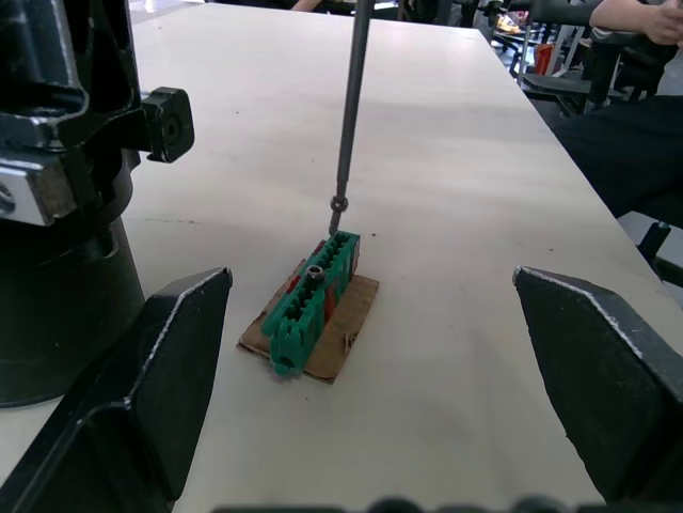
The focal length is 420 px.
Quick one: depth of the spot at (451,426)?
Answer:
99 millimetres from the camera.
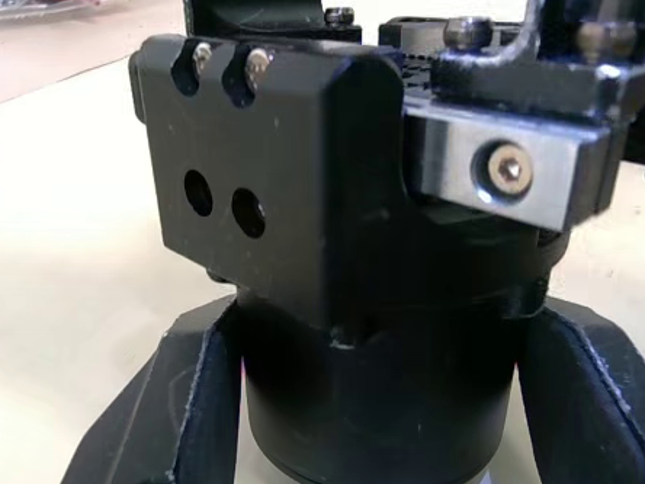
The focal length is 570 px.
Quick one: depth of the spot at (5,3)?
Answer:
351 millimetres from the camera.
